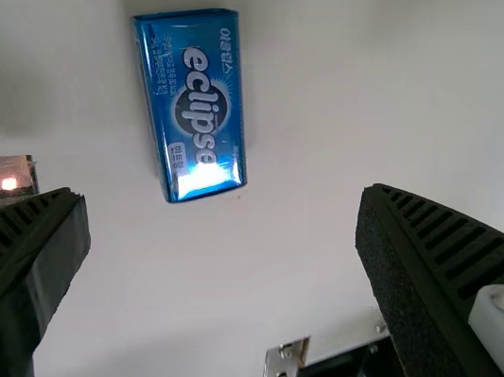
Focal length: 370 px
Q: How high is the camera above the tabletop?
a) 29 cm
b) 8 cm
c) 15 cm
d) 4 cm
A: c)
